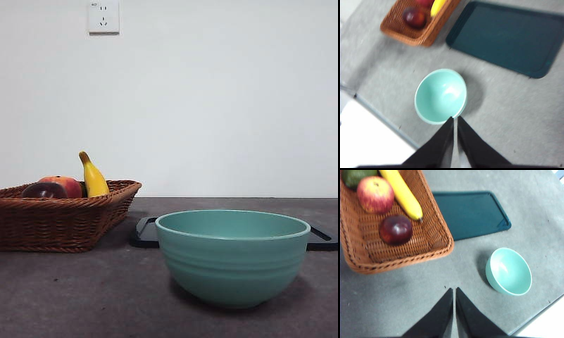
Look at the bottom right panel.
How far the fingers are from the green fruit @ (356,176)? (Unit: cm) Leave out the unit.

33.8

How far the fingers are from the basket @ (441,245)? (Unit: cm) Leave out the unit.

22.8

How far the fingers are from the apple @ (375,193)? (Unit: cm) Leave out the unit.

27.3

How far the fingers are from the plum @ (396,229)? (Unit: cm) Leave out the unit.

21.5

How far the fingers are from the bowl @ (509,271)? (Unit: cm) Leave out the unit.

35.5

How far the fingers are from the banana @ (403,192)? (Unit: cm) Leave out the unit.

31.0

